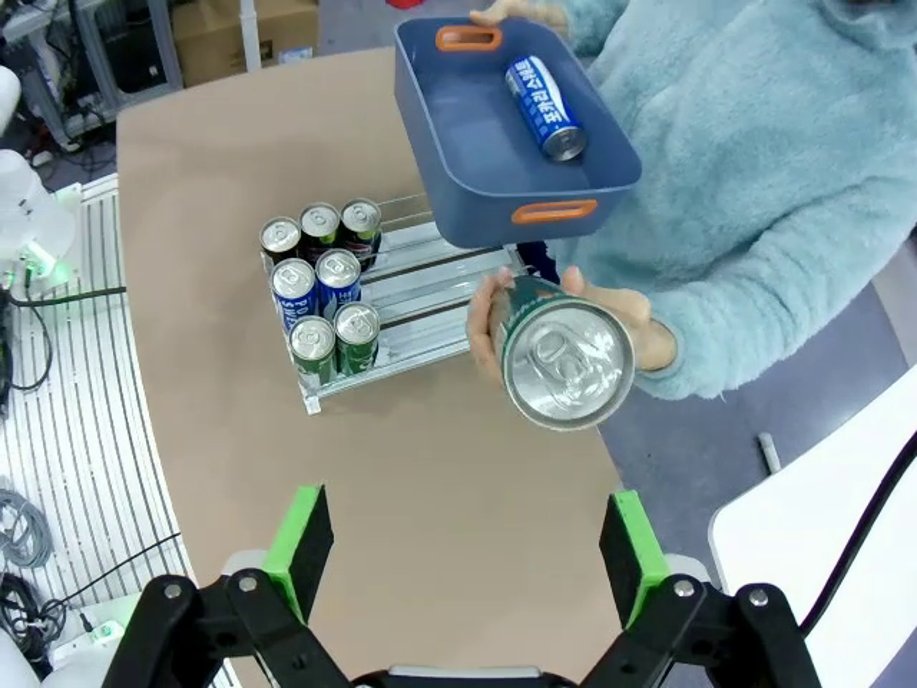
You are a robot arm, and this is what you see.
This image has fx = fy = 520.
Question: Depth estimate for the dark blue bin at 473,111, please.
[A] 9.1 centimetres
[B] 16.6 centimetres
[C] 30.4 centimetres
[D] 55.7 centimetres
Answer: [D]

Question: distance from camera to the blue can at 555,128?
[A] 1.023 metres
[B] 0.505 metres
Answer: [B]

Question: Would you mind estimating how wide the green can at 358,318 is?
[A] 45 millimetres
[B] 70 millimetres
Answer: [A]

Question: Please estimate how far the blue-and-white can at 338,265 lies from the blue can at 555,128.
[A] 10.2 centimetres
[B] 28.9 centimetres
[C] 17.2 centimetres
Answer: [B]

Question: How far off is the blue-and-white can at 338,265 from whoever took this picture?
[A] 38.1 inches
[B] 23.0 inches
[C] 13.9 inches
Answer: [B]

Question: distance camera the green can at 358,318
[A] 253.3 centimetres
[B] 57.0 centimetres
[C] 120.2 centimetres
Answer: [B]

